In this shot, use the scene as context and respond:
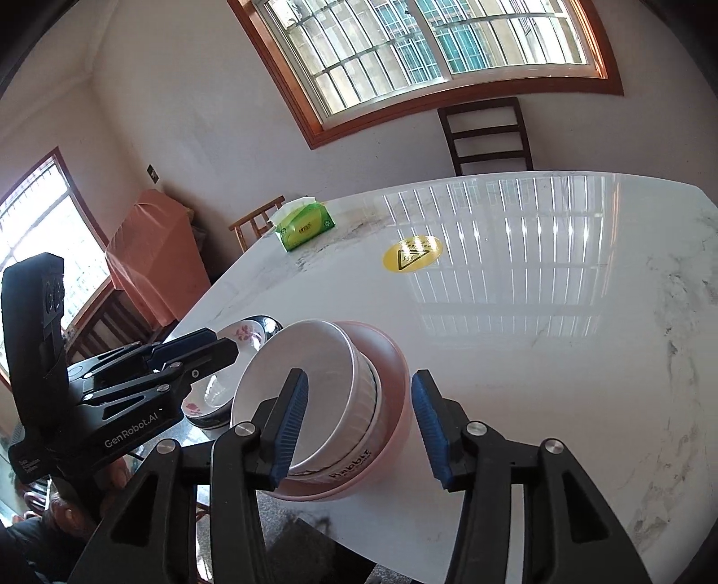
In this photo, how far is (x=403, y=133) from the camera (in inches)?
41.23

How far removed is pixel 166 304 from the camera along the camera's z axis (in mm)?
1899

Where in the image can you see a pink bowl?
(390,373)

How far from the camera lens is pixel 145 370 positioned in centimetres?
14.9

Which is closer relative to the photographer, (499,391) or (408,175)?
(499,391)

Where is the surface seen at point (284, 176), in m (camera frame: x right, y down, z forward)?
(-0.441, -0.773, 1.491)

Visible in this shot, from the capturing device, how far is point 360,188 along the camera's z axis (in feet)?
4.46

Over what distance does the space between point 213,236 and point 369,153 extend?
1.73m

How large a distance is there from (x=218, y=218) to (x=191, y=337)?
224.7cm

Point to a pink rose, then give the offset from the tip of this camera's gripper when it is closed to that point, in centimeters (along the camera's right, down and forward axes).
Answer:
(244, 332), offset (-17.7, 0.5, 27.2)

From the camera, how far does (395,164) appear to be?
1.18 meters

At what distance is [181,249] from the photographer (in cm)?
195.4

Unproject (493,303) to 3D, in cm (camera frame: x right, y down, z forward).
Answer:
(15.2, -0.3, 28.4)

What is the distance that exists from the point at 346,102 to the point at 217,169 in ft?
3.46

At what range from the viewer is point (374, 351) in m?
0.20

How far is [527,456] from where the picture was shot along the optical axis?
0.06 meters

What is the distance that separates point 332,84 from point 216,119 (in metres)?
0.79

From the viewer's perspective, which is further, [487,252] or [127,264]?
[127,264]

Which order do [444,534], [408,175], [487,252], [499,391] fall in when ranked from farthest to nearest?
[408,175] → [487,252] → [499,391] → [444,534]

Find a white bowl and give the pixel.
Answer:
(323,359)
